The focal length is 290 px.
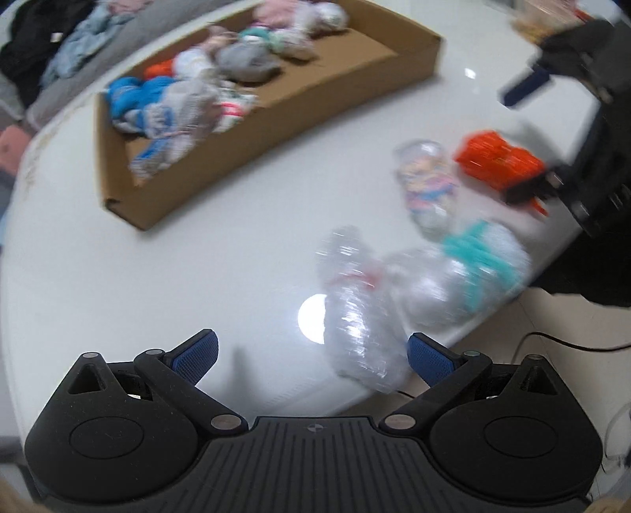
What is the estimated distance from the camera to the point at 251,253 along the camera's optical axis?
19.1cm

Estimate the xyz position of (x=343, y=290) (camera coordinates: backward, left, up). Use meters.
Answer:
(-0.176, -0.012, -0.003)

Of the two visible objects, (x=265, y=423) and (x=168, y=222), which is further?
(x=168, y=222)

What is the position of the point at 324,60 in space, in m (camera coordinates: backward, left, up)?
(-0.237, -0.002, 0.216)

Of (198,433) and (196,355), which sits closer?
(198,433)

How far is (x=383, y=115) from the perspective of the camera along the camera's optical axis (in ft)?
0.69

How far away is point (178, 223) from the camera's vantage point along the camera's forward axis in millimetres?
202

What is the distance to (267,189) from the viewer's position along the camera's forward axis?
0.20 meters

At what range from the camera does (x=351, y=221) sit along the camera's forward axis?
7.51 inches

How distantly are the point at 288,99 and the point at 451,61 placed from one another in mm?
177

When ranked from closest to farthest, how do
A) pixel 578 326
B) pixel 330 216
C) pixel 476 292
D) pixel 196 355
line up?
pixel 196 355, pixel 476 292, pixel 330 216, pixel 578 326

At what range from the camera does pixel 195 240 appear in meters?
0.20

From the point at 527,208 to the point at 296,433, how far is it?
217 mm

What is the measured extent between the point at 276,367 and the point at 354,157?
0.489 feet

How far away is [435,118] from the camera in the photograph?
205 millimetres

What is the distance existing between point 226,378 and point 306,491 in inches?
5.68

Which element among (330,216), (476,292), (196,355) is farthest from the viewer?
(330,216)

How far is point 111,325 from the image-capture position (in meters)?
0.19

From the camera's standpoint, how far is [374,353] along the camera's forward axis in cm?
16.4

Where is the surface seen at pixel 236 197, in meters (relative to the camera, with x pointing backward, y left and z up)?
(-0.203, 0.060, 0.062)

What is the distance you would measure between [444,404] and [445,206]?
0.460ft

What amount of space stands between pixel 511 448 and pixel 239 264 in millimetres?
174

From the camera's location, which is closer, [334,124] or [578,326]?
[334,124]
